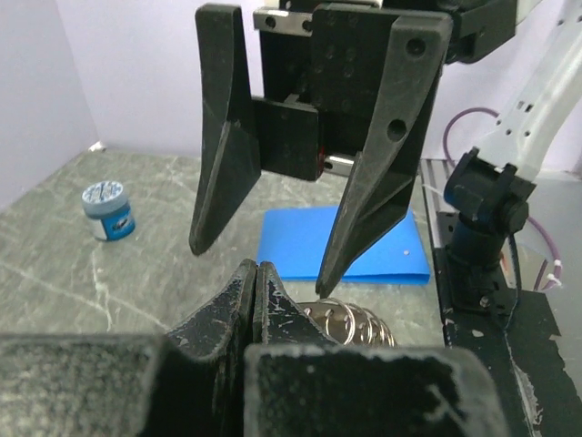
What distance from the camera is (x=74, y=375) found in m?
0.031

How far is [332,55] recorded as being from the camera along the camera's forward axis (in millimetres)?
186

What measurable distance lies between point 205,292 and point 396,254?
10.13 inches

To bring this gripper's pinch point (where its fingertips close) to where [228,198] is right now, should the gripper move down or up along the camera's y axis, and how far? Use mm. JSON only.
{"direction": "up", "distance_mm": 29}

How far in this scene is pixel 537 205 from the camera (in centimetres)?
65.3

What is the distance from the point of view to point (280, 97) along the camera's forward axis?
22.1cm

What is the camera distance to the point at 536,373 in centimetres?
40.5

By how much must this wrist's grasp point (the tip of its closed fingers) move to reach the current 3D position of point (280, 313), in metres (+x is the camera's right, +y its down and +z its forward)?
(0.010, 0.004, -0.056)

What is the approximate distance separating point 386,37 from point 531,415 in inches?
14.88

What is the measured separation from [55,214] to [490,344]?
665 millimetres

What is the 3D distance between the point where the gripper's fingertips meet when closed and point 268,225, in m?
0.463

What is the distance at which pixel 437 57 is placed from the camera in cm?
15.4

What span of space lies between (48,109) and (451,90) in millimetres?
752

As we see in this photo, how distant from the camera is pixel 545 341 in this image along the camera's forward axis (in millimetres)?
436

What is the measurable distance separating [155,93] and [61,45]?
0.644 ft

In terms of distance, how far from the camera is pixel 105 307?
48.0cm

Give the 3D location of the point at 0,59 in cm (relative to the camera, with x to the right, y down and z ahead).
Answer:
(-47.9, -26.2, 62.2)

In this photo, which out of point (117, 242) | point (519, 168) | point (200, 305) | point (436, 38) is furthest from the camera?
point (117, 242)

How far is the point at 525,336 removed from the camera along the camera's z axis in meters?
0.442

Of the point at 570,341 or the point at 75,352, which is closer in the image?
the point at 75,352

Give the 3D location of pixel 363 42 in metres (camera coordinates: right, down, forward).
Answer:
(0.032, -0.078, 0.175)

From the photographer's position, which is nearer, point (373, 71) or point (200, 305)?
point (373, 71)

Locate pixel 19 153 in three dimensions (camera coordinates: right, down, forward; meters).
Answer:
(-0.486, -0.117, 0.678)

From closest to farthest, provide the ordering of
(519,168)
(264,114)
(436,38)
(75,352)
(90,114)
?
(75,352)
(436,38)
(264,114)
(519,168)
(90,114)

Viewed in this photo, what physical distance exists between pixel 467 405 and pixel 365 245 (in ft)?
0.552

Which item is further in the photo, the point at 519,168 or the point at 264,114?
the point at 519,168

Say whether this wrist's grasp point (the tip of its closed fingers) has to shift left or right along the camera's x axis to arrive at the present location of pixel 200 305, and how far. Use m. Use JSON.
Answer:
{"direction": "left", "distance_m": 0.101}
